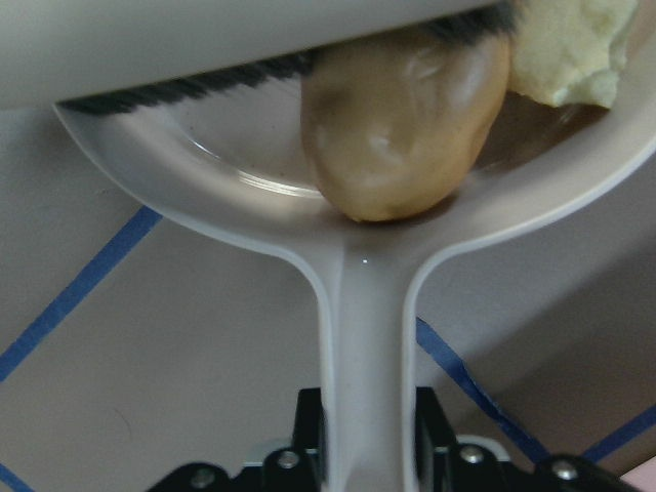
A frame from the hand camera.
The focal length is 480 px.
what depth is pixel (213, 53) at Around 14.5 centimetres.
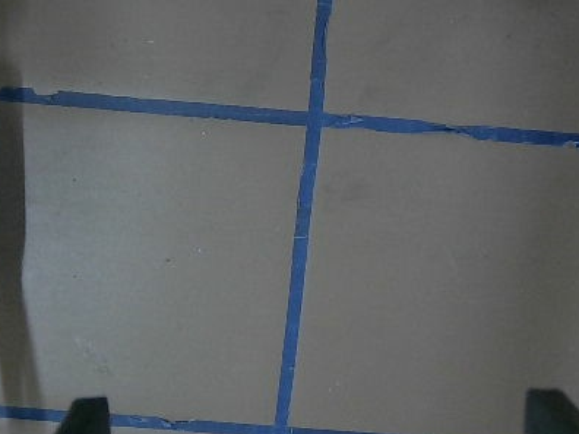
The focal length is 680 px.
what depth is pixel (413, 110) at Around 46.3 centimetres.
